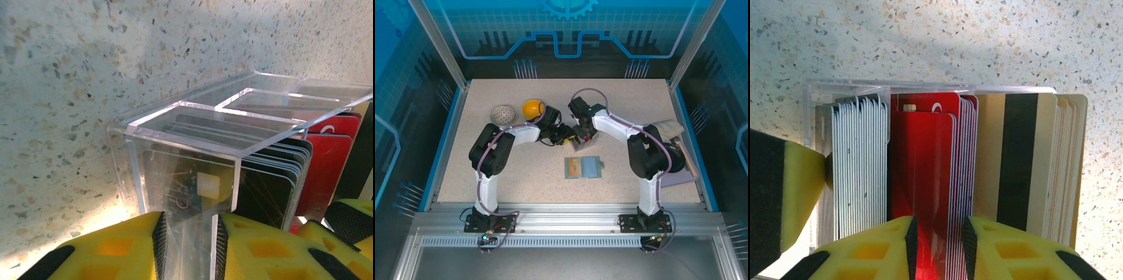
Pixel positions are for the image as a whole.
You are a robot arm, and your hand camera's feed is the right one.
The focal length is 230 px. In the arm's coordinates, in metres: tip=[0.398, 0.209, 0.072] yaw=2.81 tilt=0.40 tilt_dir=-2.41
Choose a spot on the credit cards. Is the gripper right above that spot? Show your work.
Credit cards: pixel (861, 162)
Going straight down, the gripper lands at: (940, 227)
Gap right in the image ~ -0.030 m
Gap up in the image ~ 0.027 m
Image right, in the arm's axes = (cos(yaw), sin(yaw)) = (cos(2.81), sin(2.81)) = (-0.946, 0.326)
Image up, in the arm's axes = (-sin(yaw), cos(yaw)) = (-0.326, -0.946)
Move = gap right * image right + gap up * image up = -0.030 * (-0.946, 0.326) + 0.027 * (-0.326, -0.946) = (0.020, -0.035) m
Goal = tip + move = (0.398, 0.209) + (0.020, -0.035) = (0.418, 0.174) m
Distance to move = sqrt(0.020**2 + (-0.035)**2) = 0.040 m
Lined up (within 0.02 m)? 0.040 >= 0.02, so no
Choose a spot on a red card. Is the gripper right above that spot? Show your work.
Red card: pixel (925, 175)
Going straight down, the gripper lands at: (940, 227)
Gap right in the image ~ -0.005 m
Gap up in the image ~ 0.021 m
Image right, in the arm's axes = (cos(yaw), sin(yaw)) = (cos(2.81), sin(2.81)) = (-0.946, 0.326)
Image up, in the arm's axes = (-sin(yaw), cos(yaw)) = (-0.326, -0.946)
Move = gap right * image right + gap up * image up = -0.005 * (-0.946, 0.326) + 0.021 * (-0.326, -0.946) = (-0.002, -0.021) m
Goal = tip + move = (0.398, 0.209) + (-0.002, -0.021) = (0.396, 0.188) m
Distance to move = sqrt((-0.002)**2 + (-0.021)**2) = 0.021 m
Lined up (within 0.02 m)? 0.021 >= 0.02, so no
